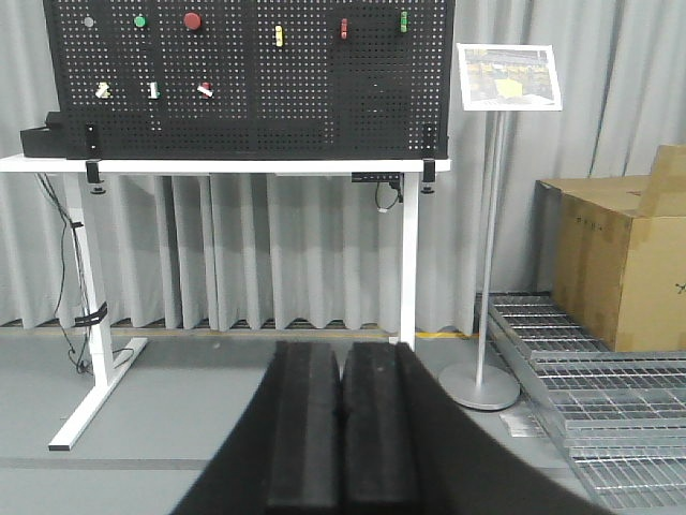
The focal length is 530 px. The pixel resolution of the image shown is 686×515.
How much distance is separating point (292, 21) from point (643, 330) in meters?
1.403

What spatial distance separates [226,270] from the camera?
2.216 m

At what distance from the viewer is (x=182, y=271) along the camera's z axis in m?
2.193

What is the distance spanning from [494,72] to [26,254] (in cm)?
195.8

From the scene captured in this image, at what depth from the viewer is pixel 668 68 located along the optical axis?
2129 mm

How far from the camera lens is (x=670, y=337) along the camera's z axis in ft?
5.578

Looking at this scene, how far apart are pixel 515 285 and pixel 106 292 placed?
1.796 metres

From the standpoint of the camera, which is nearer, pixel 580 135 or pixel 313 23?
pixel 313 23

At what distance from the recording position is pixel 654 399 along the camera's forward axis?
1639 mm

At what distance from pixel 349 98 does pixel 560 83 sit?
117.8 centimetres

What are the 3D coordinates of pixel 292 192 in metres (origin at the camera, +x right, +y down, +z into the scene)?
(-0.202, -0.191, 2.125)

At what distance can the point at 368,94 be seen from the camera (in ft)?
4.448

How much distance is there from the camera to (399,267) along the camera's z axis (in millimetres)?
2180

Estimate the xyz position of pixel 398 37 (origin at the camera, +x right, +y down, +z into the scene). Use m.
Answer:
(0.137, -0.502, 1.317)

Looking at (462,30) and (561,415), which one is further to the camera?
(462,30)

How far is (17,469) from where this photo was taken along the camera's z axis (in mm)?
1483

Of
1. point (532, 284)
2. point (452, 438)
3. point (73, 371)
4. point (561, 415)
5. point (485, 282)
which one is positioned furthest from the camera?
point (532, 284)

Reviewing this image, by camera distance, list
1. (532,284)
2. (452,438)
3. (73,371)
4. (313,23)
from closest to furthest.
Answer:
(452,438)
(313,23)
(73,371)
(532,284)

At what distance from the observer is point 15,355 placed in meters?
2.093

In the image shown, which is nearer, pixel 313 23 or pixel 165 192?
pixel 313 23

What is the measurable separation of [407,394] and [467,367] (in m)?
1.997

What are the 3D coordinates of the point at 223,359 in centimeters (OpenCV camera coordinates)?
(-46.2, 46.5, 206.8)
